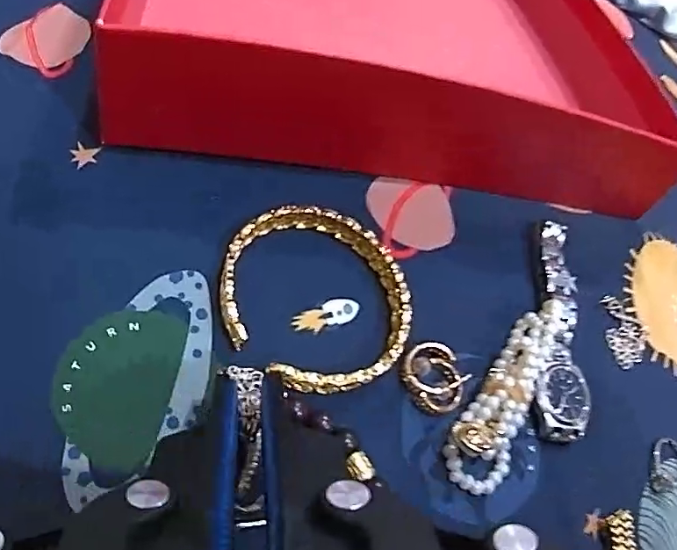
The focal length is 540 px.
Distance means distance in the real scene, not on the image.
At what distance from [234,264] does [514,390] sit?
9.3 cm

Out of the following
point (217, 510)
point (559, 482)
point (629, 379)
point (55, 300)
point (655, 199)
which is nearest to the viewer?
point (217, 510)

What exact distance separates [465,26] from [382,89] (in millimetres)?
165

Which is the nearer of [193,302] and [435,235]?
[193,302]

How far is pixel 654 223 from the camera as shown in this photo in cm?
24.4

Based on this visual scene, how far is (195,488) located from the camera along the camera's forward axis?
0.082m

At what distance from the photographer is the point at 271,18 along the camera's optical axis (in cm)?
23.2

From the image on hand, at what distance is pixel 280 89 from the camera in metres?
0.155

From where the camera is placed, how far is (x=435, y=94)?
0.162m

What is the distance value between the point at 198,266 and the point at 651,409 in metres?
0.181

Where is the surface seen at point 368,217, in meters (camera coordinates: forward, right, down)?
(0.187, 0.011, -0.020)

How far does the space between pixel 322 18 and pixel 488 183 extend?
0.385 feet

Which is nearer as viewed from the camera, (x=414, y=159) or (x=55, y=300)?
(x=55, y=300)

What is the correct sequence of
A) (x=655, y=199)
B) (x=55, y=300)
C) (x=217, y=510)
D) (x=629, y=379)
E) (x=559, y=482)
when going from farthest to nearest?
(x=655, y=199) > (x=629, y=379) > (x=559, y=482) > (x=55, y=300) > (x=217, y=510)

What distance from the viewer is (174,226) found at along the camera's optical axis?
6.36 inches

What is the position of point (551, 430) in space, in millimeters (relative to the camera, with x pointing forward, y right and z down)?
(162, 71, 50)

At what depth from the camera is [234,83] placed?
15.1 cm

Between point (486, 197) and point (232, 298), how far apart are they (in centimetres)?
11.3

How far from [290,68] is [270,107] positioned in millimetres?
17

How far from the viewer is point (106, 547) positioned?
6.2 cm

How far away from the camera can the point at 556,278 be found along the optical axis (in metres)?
0.193

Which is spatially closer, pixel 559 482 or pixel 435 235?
pixel 559 482

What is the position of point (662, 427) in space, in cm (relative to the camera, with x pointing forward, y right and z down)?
(18.4, 13.3, 6.1)
